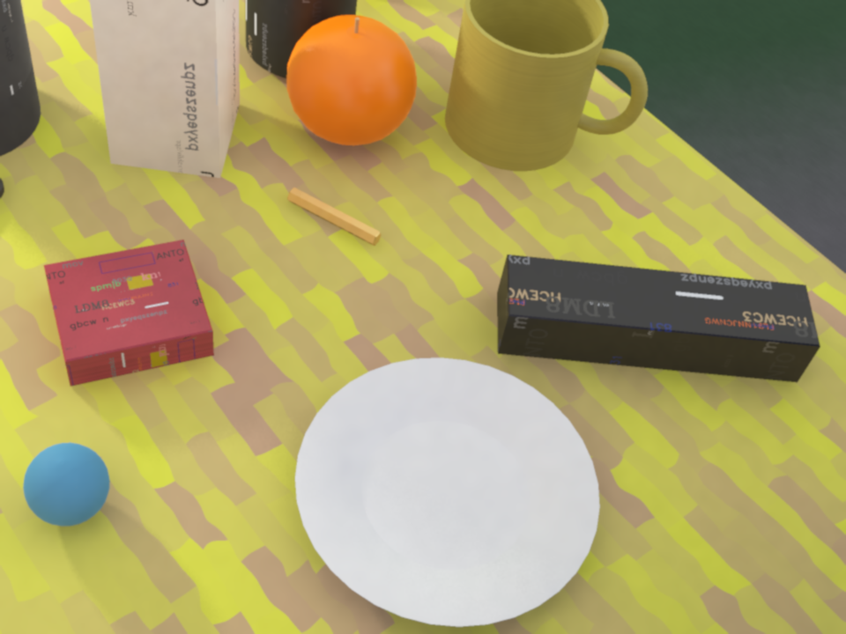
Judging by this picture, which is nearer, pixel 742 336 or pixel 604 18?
pixel 742 336

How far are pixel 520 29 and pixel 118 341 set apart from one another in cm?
34.8

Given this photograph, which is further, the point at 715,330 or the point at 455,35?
the point at 455,35

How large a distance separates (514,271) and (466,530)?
0.504 feet

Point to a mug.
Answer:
(529, 90)

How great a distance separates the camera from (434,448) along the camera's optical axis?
0.61m

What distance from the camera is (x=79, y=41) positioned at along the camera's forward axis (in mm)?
784

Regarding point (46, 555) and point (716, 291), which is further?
point (716, 291)

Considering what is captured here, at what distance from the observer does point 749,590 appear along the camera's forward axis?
584mm

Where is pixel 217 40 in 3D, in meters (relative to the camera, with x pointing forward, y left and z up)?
(0.638, 0.114, 0.154)

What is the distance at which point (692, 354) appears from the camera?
0.65 m

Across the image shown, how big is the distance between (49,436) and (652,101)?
5.815 ft

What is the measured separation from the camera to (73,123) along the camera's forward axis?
73.5 centimetres

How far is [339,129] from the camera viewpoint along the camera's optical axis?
712mm

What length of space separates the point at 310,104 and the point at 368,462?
236 millimetres

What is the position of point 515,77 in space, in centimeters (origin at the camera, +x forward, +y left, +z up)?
(69.7, -5.6, 14.5)

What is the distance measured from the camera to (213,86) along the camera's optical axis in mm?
662

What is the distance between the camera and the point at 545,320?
0.63 m
